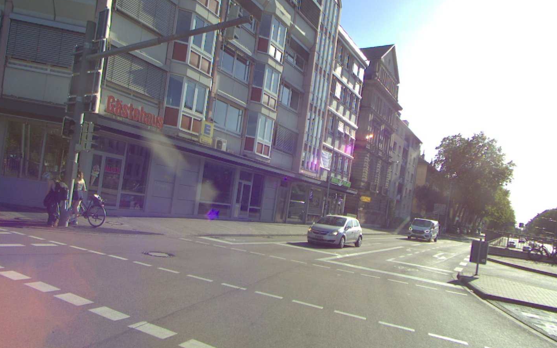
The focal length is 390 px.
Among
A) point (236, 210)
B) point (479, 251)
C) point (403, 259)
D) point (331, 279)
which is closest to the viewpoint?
point (331, 279)

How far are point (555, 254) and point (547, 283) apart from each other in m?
10.7

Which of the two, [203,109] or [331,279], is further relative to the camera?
[203,109]

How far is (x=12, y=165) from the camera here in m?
20.8

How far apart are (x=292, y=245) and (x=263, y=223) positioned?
30.8ft

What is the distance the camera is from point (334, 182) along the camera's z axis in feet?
110

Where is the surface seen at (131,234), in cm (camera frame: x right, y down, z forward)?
(-483, 190, 1230)

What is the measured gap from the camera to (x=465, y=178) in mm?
73699

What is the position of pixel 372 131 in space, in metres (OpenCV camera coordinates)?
(10.70, -4.70, 45.88)

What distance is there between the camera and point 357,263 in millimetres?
13064

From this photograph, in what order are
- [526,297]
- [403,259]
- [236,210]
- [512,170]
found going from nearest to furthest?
[526,297] < [403,259] < [236,210] < [512,170]

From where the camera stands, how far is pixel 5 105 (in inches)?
523

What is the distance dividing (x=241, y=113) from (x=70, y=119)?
1166 centimetres

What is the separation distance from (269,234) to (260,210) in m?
6.69

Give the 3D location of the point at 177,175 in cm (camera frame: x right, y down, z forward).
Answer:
(-509, 7, 1918)

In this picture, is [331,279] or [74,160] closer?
[331,279]

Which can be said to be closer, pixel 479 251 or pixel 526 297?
pixel 526 297

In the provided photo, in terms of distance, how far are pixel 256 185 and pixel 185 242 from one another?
16467mm

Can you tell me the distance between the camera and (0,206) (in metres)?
13.1

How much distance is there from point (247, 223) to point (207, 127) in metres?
6.90

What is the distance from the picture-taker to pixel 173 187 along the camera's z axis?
19047 mm

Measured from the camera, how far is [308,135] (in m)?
30.1

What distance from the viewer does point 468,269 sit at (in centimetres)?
1622
